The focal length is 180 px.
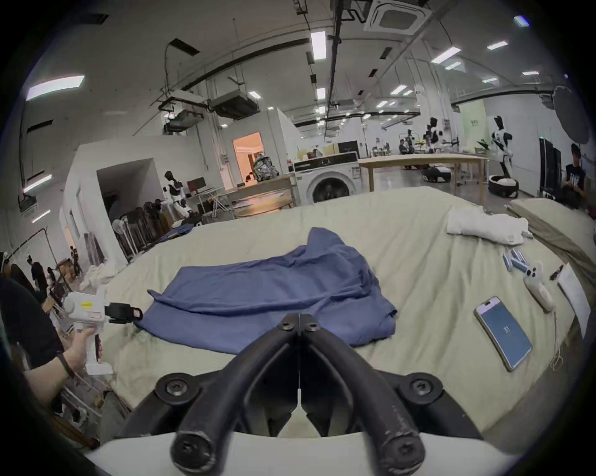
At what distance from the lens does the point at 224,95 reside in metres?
3.903

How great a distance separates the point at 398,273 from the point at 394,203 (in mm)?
534

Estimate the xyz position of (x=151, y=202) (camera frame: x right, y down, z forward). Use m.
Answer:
(-4.181, -1.021, 3.833)

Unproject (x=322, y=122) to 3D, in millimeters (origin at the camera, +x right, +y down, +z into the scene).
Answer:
(1130, -5434, 7094)

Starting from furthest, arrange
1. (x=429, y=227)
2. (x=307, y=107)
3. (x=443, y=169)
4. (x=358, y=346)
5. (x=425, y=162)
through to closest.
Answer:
(x=307, y=107), (x=443, y=169), (x=425, y=162), (x=429, y=227), (x=358, y=346)

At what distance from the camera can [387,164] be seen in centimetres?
139.2

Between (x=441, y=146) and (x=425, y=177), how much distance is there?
88.7cm

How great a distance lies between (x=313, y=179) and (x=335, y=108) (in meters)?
7.682

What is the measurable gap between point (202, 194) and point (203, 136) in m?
2.381

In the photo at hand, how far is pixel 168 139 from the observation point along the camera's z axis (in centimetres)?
414.6

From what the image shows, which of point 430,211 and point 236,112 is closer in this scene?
point 430,211

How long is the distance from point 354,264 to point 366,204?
53.6cm

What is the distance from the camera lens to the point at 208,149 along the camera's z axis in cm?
539.0

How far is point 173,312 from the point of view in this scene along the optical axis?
381mm

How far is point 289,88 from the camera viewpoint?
626.7 centimetres

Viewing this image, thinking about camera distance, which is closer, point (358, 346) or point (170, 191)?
point (358, 346)

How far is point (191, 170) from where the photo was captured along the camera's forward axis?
518.2cm

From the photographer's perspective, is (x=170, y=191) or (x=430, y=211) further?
(x=170, y=191)

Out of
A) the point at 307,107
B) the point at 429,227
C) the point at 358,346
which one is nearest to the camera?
the point at 358,346

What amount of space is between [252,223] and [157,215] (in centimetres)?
458.4

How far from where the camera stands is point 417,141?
4.783 metres

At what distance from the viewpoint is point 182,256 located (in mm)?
739

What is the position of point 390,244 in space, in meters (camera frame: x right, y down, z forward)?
(0.268, 0.019, 0.466)
